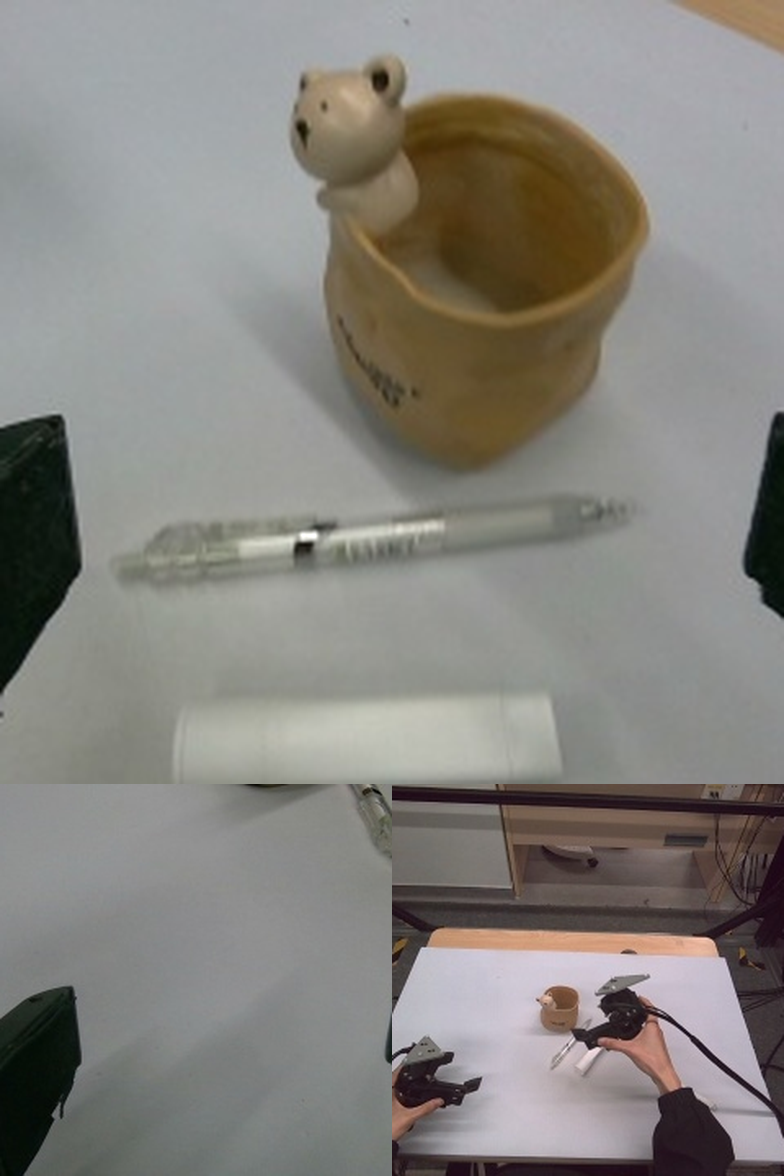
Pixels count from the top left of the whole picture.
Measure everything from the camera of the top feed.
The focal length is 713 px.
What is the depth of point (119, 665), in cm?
19.7
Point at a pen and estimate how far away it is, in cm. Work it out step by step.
Pixel: (373, 540)
Edge pixels: (112, 562), (625, 504)
Size in pixels = √((625 − 112)² + (562 − 504)²) = 516 px
Physical size ≈ 15.3 cm
Depth = focal length × physical size ÷ size in pixels = 713 × 15.3 ÷ 516 = 21.1 cm
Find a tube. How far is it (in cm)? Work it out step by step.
Pixel: (367, 739)
Edge pixels: (175, 736), (560, 736)
Size in pixels = 560 − 175 = 385 px
Physical size ≈ 8.9 cm
Depth = focal length × physical size ÷ size in pixels = 713 × 8.9 ÷ 385 = 16.5 cm
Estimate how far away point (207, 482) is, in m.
0.22
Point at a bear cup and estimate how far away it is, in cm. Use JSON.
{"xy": [488, 338], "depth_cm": 15.6}
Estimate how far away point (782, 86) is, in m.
0.29
